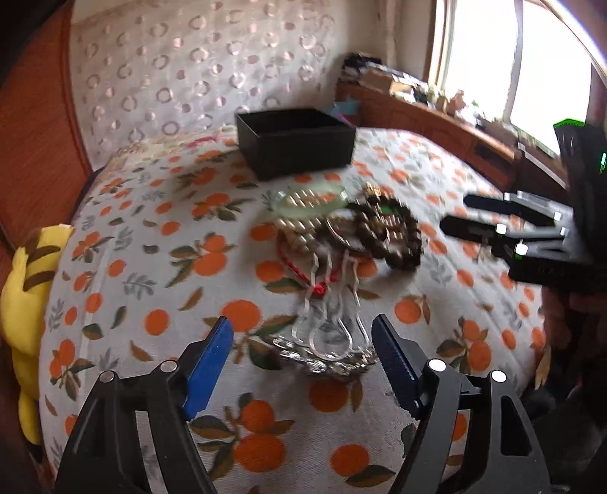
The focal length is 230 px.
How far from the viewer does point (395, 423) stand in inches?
4.04

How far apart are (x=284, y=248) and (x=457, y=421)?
7.26 inches

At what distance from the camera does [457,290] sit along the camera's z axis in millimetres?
167

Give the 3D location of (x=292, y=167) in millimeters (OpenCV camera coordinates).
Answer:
(-12, -105, 256)

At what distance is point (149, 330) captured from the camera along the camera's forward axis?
0.430ft

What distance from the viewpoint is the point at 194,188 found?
245 mm

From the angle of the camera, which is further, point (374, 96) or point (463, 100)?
point (374, 96)

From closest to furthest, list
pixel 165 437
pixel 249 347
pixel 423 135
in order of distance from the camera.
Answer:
pixel 165 437, pixel 249 347, pixel 423 135

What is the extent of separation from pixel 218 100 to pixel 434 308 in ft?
7.088

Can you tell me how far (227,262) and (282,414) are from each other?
0.381ft

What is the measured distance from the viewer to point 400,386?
73 mm

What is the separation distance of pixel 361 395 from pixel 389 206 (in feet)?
0.559

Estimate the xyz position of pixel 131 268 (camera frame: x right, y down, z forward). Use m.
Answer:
(-0.150, 0.008, 0.164)

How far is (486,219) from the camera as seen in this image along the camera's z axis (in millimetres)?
248

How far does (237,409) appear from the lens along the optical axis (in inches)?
4.19

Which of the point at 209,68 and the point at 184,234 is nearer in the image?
the point at 184,234

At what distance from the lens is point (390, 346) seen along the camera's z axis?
86 mm

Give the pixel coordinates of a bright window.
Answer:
(512, 68)
